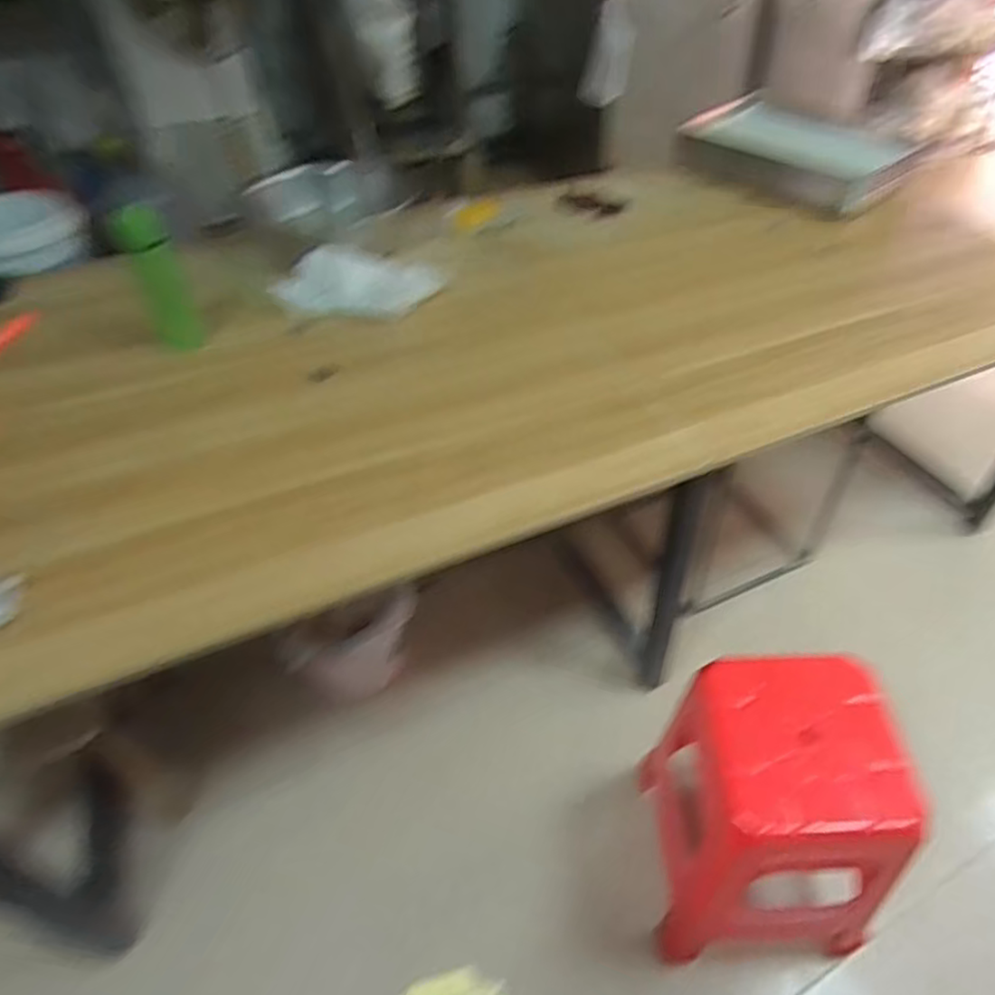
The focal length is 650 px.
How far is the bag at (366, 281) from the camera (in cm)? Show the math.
Opposite edges: (276, 282), (444, 284)
Physical size ≈ 35.7 cm
Size in pixels = √((444 - 276)² + (284 - 282)²) = 168 px
Distance from the camera = focal length × physical size / size in pixels = 650 × 35.7 / 168 = 138.1 cm
